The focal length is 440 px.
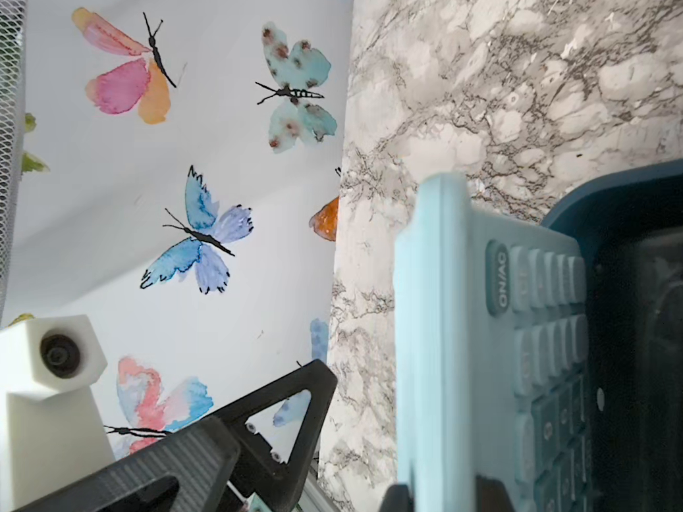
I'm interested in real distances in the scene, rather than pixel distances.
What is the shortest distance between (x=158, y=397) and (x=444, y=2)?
0.495m

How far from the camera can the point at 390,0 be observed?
0.474 m

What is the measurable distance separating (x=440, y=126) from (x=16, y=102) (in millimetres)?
306

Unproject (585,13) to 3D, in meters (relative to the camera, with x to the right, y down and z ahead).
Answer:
(0.148, -0.137, 0.244)

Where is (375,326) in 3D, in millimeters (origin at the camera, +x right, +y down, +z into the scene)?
(38, 67, 451)

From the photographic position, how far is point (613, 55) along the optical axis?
0.224 metres

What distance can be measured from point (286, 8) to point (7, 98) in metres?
0.353

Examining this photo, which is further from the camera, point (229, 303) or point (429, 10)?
point (229, 303)

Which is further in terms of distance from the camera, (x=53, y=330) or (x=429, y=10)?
(x=429, y=10)

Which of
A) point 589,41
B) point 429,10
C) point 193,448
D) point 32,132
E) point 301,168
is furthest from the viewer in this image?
point 301,168

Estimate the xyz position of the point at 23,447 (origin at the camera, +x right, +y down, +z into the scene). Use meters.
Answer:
(-0.118, 0.068, 0.198)

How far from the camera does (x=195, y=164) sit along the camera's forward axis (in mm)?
571

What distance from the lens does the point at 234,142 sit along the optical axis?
586 millimetres

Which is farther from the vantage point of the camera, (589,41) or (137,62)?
(137,62)

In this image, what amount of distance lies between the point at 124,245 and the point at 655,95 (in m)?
0.522

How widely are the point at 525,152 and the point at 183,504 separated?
0.257 m

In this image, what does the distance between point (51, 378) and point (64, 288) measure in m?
0.357

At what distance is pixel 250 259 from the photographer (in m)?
0.594

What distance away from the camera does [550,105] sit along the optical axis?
0.264 metres

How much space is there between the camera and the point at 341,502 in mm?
491

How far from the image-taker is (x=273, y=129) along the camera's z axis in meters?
0.604

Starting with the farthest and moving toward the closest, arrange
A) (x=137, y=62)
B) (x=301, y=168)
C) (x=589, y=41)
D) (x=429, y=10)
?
(x=301, y=168), (x=137, y=62), (x=429, y=10), (x=589, y=41)

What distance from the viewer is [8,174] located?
0.363 metres
